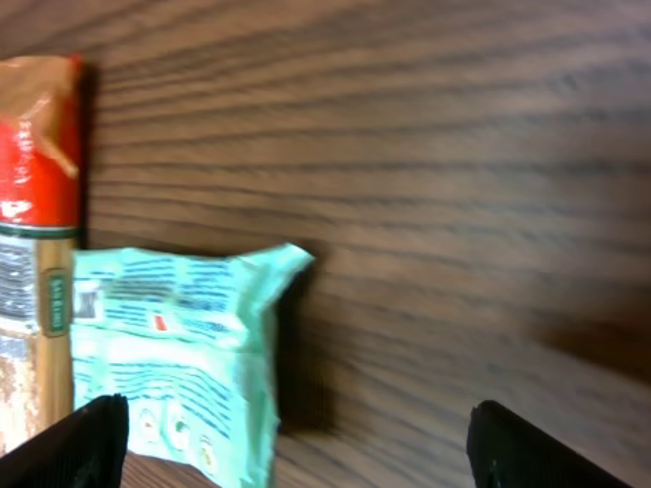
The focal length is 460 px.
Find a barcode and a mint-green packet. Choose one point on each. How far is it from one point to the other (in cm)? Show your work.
Barcode: pixel (9, 256), depth ≈ 19.4 cm
Mint-green packet: pixel (172, 331), depth ≈ 15.1 cm
Offset across the image ≈ 8.5 cm
Depth offset = 19.4 − 15.1 = 4.3 cm
Distance = √(offset across the image² + depth offset²) = √(8.5² + 4.3²) = 9.5 cm
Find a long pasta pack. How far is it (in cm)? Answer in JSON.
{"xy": [2, 119], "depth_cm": 18.5}
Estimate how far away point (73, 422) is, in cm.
7.8
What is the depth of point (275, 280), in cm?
13.7
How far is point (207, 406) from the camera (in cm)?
14.5
